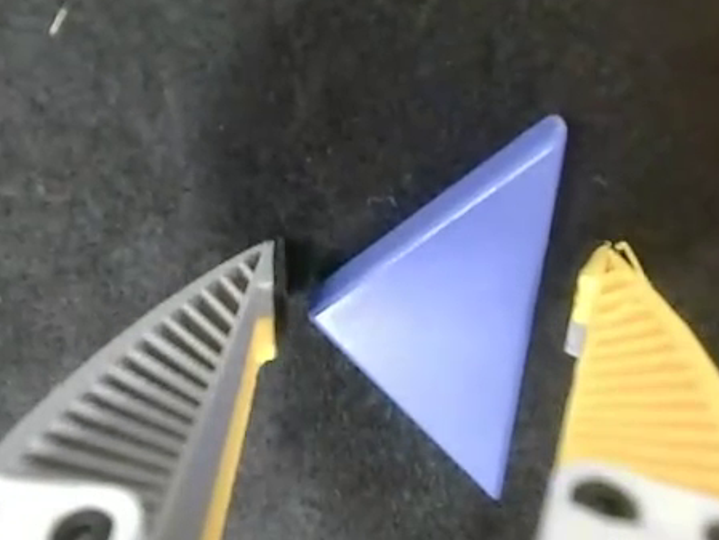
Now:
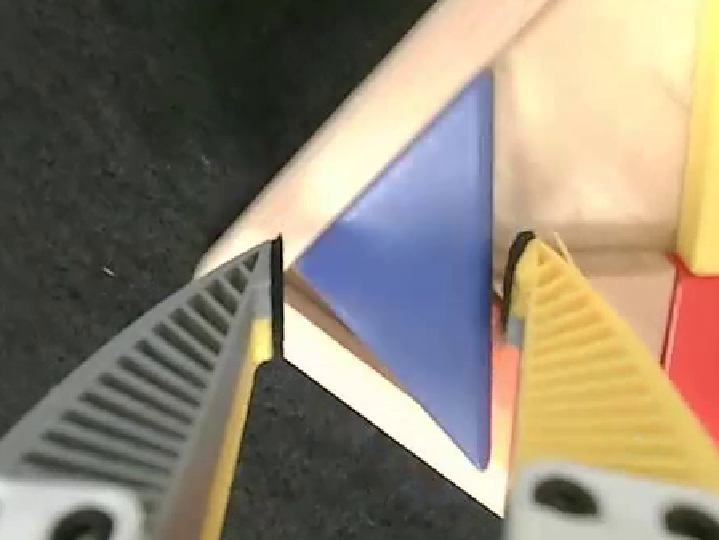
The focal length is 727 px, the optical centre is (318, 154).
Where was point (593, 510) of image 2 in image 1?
on the gripper
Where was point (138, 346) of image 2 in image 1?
on the gripper
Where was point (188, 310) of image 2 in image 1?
on the gripper
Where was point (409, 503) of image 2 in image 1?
[658, 142]
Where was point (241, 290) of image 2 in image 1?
on the gripper
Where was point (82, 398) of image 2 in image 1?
on the gripper
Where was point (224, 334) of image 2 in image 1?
on the gripper
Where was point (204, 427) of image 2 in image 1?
on the gripper
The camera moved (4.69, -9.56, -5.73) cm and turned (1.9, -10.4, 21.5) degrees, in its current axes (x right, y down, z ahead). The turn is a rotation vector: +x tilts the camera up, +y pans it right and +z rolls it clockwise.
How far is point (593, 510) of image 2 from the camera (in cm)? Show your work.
Same point in image 1: it moves with the camera, so can't triangulate
Estimated depth: about 7.2 cm
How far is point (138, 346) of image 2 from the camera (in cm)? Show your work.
Same point in image 1: it moves with the camera, so can't triangulate
Estimated depth: about 9.7 cm
